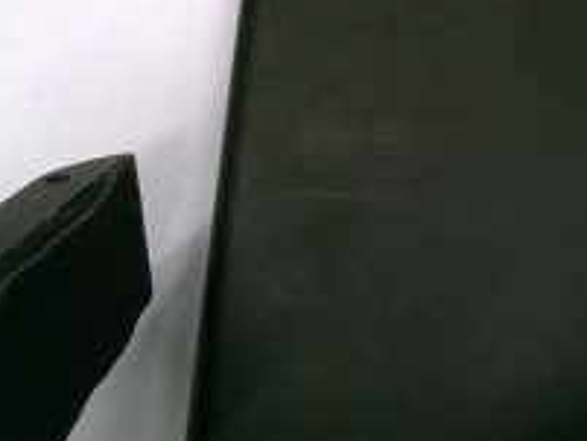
the case @ column 462, row 121 observed depth (meters) ... 0.10
depth reading for the spot at column 509, row 319 (meters) ... 0.09
estimated 3D distance, the spot at column 503, row 147 to the spot at column 162, row 65 (meters) ... 0.06
the spot at column 162, row 65 depth estimate (meters) ... 0.12
the spot at column 503, row 147 depth (meters) ... 0.10
the spot at column 255, row 100 vs the spot at column 91, row 191 nearer camera ... spot at column 91, row 191
the spot at column 299, row 404 observed depth (meters) ... 0.09
